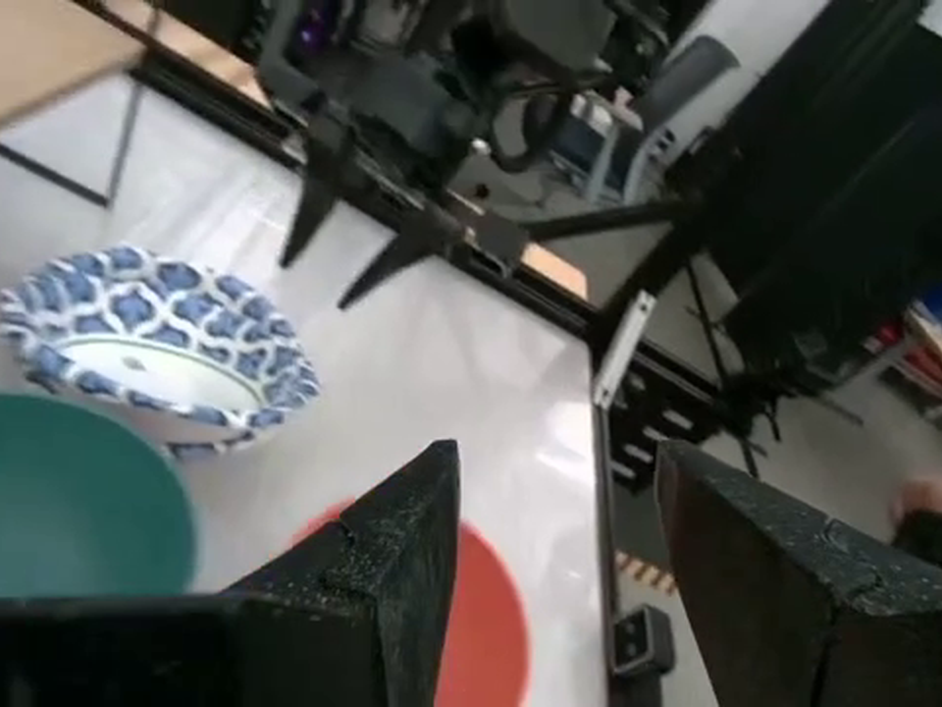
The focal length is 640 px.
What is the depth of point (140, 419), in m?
0.325
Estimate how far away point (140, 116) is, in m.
0.623
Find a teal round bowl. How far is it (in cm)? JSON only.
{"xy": [28, 501], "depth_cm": 30.4}
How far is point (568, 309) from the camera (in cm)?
83.9
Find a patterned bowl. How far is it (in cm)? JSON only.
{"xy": [146, 334], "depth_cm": 44.7}
